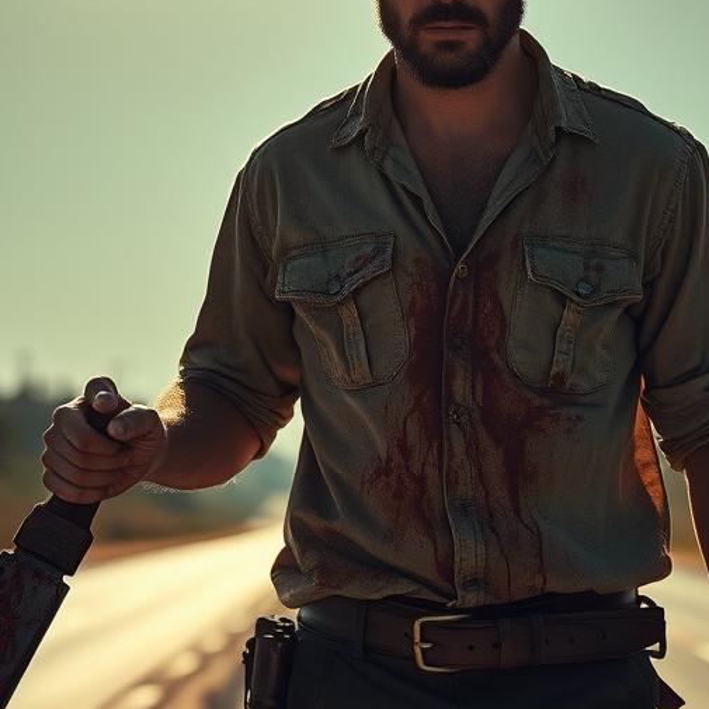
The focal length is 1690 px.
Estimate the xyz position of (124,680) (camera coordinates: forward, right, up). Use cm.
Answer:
(1302, -175, -248)

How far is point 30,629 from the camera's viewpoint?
266cm

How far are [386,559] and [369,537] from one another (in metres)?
0.05

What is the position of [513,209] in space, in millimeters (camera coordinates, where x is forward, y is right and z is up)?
(2812, 265, 241)

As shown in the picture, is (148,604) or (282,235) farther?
(148,604)

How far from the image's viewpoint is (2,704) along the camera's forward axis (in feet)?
8.57

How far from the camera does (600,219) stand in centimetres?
281

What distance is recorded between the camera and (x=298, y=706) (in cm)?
278

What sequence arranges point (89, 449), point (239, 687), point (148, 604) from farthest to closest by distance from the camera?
point (148, 604) > point (239, 687) > point (89, 449)

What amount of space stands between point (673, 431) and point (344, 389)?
0.56 meters

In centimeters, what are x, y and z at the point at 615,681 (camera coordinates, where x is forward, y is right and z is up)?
(269, 42, -52)

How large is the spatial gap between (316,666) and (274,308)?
662 mm

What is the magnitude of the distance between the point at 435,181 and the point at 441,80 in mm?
188

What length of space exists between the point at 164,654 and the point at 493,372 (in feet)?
42.1

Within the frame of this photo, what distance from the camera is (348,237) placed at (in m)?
2.88

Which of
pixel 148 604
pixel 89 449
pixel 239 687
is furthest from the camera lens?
pixel 148 604

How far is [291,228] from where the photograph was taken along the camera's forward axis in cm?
295

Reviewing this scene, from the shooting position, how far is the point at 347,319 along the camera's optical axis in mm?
2819

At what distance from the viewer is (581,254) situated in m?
2.78

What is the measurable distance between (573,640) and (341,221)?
32.0 inches

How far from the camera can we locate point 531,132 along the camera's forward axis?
2857mm

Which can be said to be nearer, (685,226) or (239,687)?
(685,226)

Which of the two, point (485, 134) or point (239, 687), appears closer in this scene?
point (485, 134)
